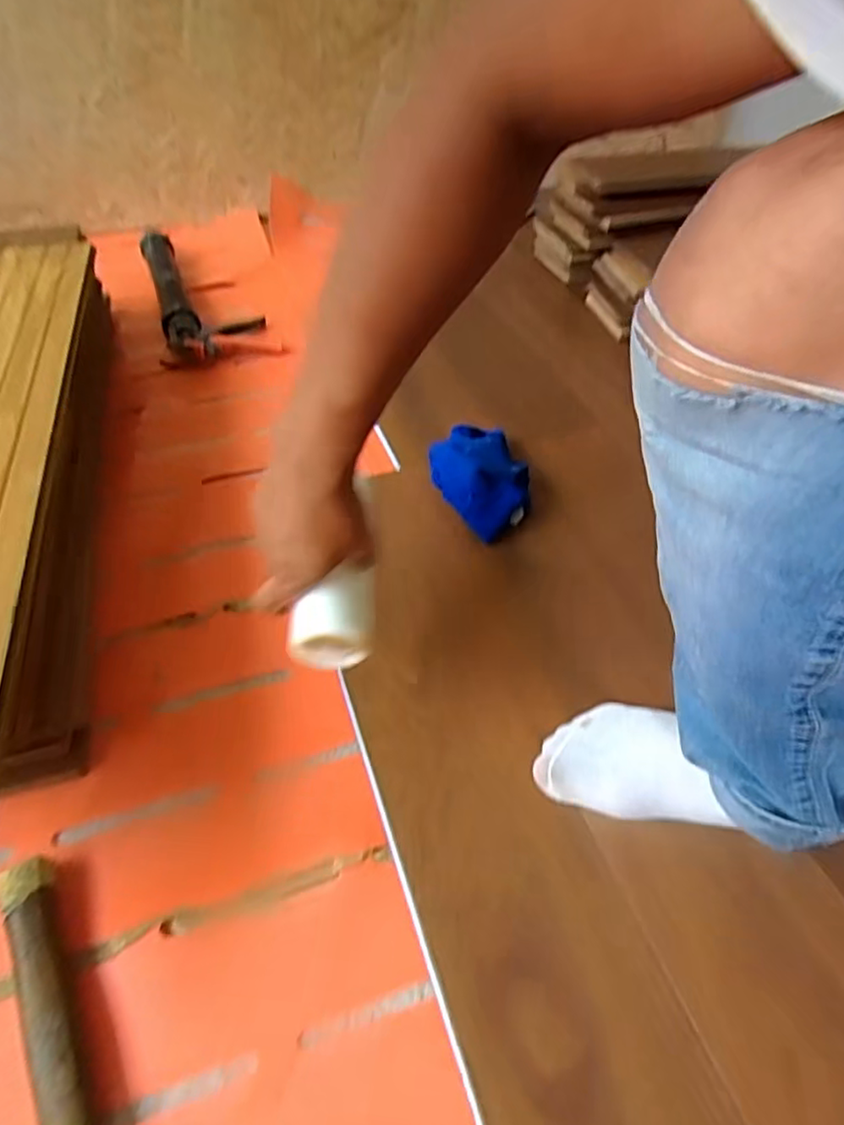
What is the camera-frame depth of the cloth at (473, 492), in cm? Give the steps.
Opposite edges: (449, 432), (520, 524)
Real size across the line of sight ≈ 14.4 cm
Size in the image = √((520 - 449)² + (524 - 432)²) = 116 px
Focal length ≈ 630 px
Distance from the camera = focal length × real size / size in the image = 630 × 14.4 / 116 = 78.2 cm
